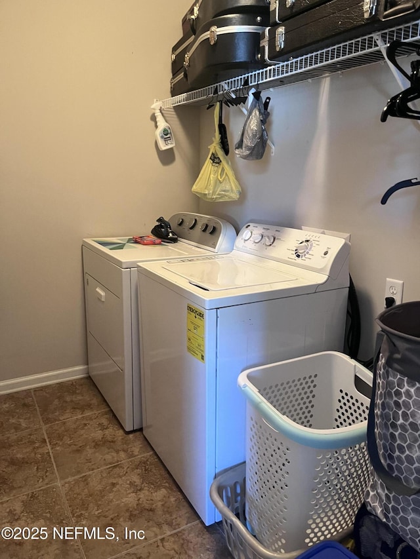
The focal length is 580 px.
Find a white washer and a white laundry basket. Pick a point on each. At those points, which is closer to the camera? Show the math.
White washer: pixel (229, 341), depth ≈ 209.9 cm
White laundry basket: pixel (304, 447), depth ≈ 184.0 cm
Comparison: 184.0 < 209.9
Closer to the camera: white laundry basket
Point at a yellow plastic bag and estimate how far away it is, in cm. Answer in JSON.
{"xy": [216, 172], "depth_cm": 298.9}
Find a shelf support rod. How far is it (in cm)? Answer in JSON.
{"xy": [390, 64], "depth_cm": 194.9}
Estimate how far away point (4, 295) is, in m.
3.12
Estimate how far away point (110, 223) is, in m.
3.33
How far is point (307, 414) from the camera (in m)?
2.26
